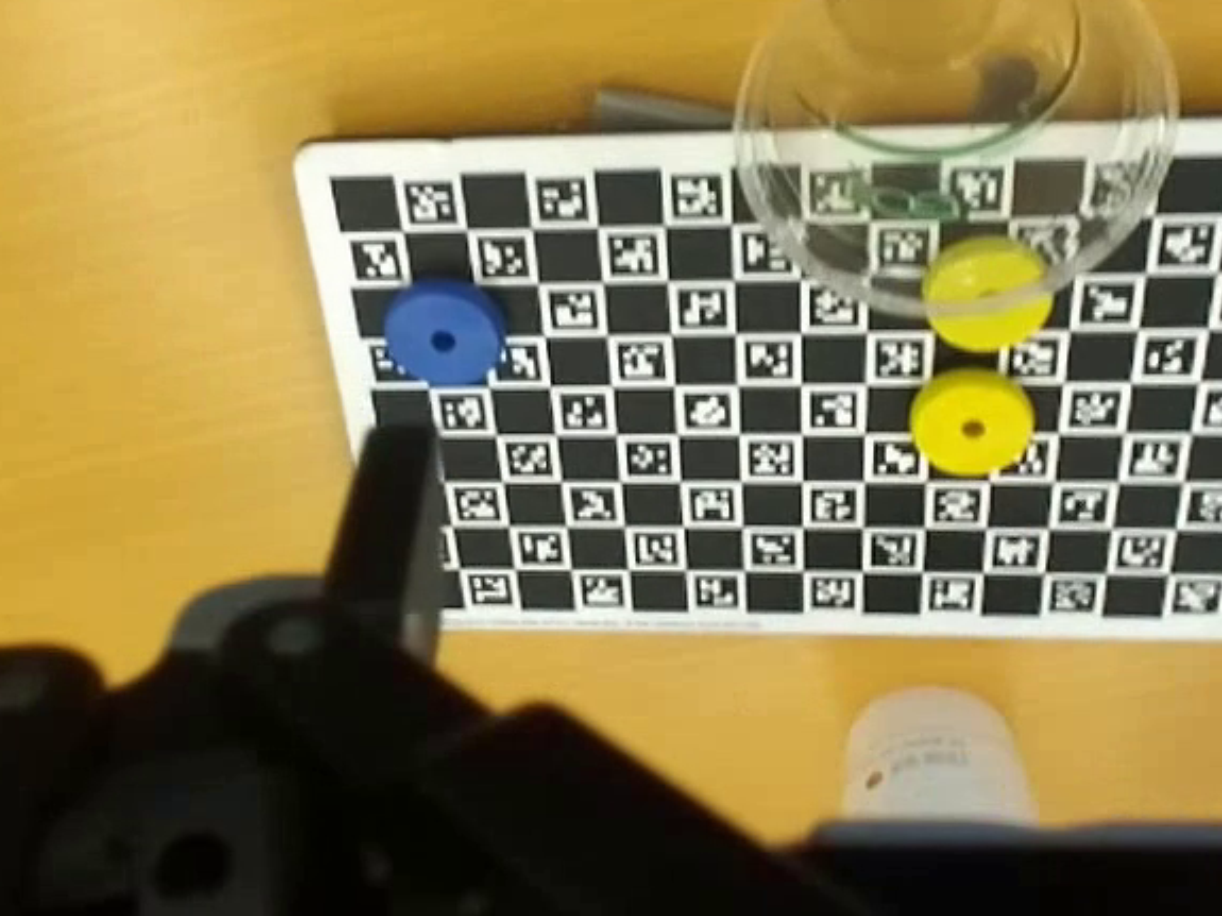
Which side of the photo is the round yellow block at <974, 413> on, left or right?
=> Right.
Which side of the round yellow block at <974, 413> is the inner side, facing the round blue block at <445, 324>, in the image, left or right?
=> Left.
